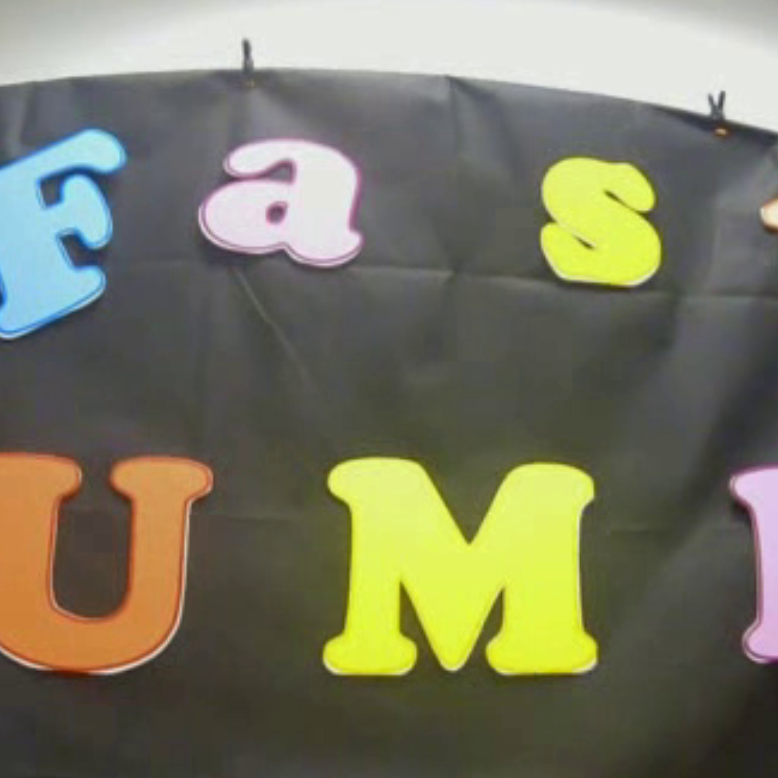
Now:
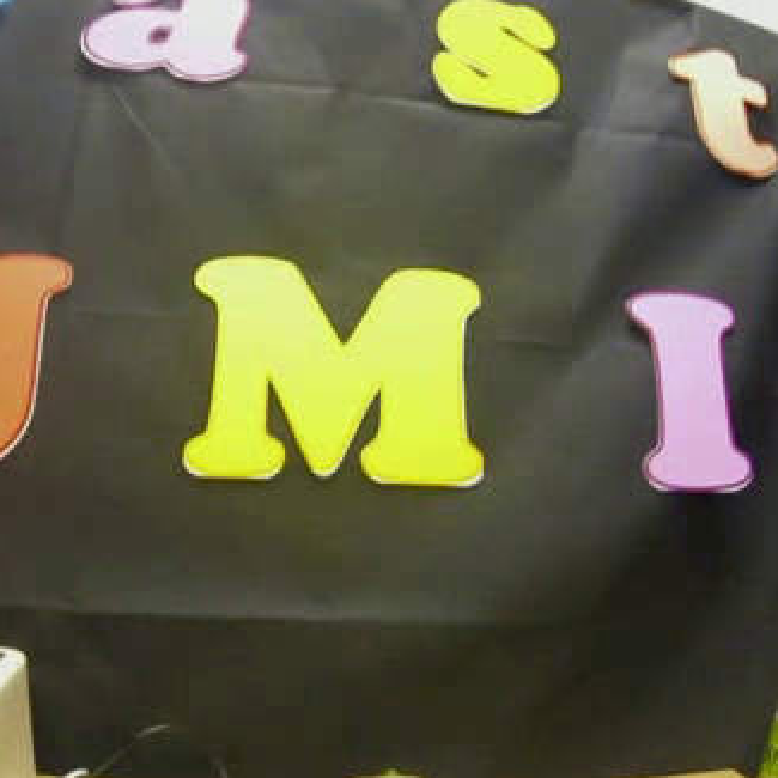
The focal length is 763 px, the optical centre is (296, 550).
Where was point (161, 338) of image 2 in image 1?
[299, 542]
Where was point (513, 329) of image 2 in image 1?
[625, 517]
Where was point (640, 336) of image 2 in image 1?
[742, 514]
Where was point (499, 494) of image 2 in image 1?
[612, 676]
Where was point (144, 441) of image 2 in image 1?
[287, 641]
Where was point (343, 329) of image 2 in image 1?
[468, 528]
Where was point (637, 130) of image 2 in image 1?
[735, 292]
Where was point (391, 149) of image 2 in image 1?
[507, 335]
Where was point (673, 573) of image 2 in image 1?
[768, 728]
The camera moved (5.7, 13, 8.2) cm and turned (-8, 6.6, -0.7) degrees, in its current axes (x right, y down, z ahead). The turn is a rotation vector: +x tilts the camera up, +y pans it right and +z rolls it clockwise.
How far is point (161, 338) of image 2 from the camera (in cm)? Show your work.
Match in image 1: (299, 542)
Lens distortion: too large to triangulate
Depth ≈ 84.6 cm
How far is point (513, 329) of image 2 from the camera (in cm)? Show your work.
Match in image 1: (625, 517)
Lens distortion: too large to triangulate
Depth ≈ 89.6 cm
